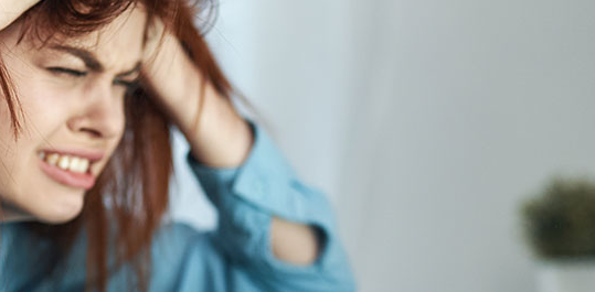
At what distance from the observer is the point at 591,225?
1.61 metres

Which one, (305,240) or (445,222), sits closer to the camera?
(305,240)

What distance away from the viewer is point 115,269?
1.12 meters

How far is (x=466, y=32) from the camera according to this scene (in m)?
1.87

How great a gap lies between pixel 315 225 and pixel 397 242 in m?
0.75

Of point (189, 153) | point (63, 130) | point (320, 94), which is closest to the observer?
point (63, 130)

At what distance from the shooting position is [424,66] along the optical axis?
1.88m

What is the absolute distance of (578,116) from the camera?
72.6 inches

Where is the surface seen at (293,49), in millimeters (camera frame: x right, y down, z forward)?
(-8, -166, 1777)

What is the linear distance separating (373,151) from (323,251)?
0.68m

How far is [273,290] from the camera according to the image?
1.15 meters

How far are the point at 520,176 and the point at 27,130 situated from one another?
3.91 ft

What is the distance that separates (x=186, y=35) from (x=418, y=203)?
3.13 ft

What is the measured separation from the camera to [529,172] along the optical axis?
184cm

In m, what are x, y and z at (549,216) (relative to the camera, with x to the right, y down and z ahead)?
(0.40, 0.11, 1.63)

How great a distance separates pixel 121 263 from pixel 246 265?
0.14 metres

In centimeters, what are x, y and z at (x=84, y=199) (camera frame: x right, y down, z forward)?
(-22, 6, 105)

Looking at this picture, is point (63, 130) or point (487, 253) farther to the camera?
point (487, 253)

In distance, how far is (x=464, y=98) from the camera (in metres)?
1.87

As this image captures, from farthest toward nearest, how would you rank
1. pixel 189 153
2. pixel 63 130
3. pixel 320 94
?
pixel 320 94 → pixel 189 153 → pixel 63 130

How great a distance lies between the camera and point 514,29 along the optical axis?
6.11 feet

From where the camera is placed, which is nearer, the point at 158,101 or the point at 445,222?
the point at 158,101

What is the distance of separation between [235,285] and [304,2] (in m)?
0.74
